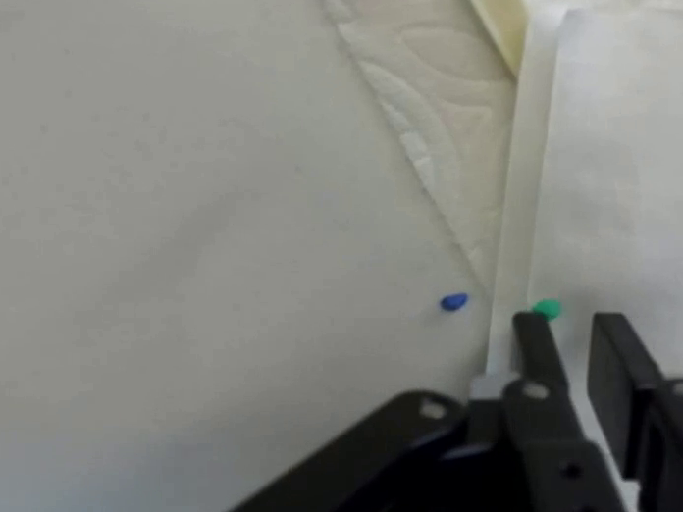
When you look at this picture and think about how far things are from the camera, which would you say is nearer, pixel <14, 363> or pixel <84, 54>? pixel <84, 54>
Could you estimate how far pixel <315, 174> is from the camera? 174 mm
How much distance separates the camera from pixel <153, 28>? 164 mm
